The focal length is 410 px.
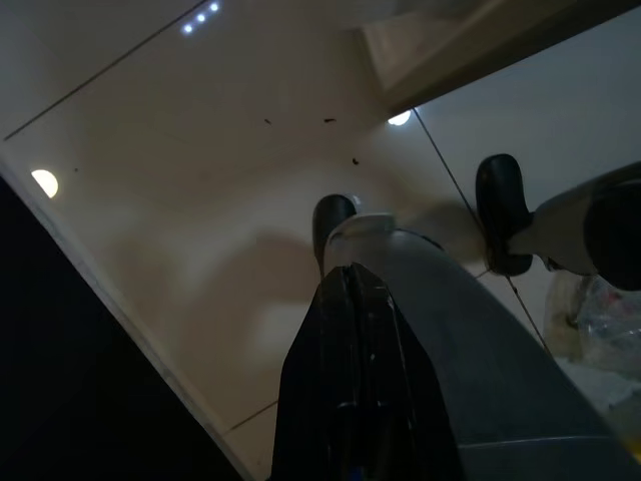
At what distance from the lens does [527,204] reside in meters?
0.636

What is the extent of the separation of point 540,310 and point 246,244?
18.91 inches

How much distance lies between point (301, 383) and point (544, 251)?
0.521 metres

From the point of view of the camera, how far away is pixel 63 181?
0.596m

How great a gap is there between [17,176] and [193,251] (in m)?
0.270

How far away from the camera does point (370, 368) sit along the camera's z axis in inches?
2.82

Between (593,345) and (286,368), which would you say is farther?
(593,345)

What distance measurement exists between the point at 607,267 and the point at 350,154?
0.363m

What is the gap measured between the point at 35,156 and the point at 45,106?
73mm

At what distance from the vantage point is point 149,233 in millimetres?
617

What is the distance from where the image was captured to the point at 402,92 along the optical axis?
518 millimetres

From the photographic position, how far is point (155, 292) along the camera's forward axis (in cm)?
63.2

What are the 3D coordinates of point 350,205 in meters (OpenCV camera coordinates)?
(0.036, -0.052, 0.614)

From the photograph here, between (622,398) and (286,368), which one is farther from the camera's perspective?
(622,398)

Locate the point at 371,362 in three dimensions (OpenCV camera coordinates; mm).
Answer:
(8, 21, 73)

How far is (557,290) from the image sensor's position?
2.148ft

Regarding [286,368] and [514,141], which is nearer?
[286,368]

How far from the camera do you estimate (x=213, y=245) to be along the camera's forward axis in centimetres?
62.6

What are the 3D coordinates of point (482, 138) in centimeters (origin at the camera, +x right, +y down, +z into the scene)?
(23.6, -15.4, 61.9)

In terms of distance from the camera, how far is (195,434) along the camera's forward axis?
0.672 metres

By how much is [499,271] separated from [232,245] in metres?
0.418
